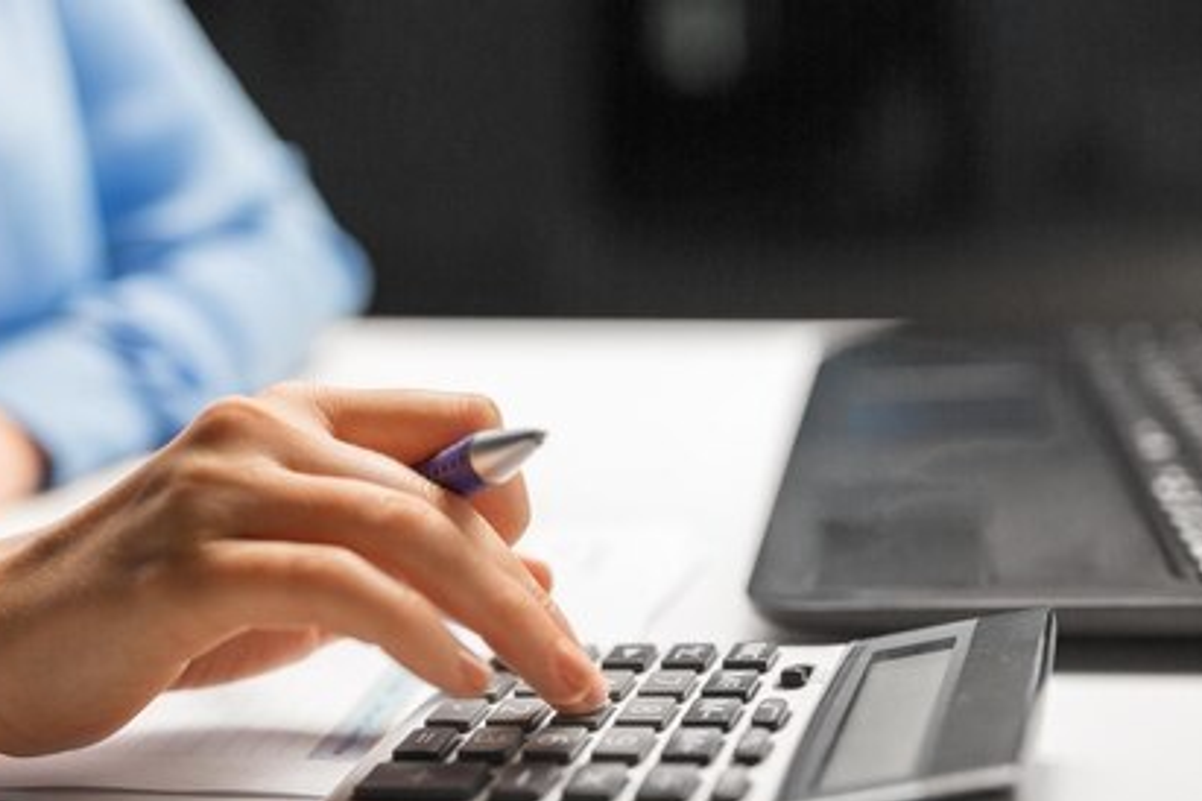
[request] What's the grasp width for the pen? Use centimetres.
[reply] 1.3 cm
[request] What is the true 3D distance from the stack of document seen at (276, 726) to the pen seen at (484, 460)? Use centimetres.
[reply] 8.6 cm
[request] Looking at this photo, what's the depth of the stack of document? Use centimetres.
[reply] 66.7 cm
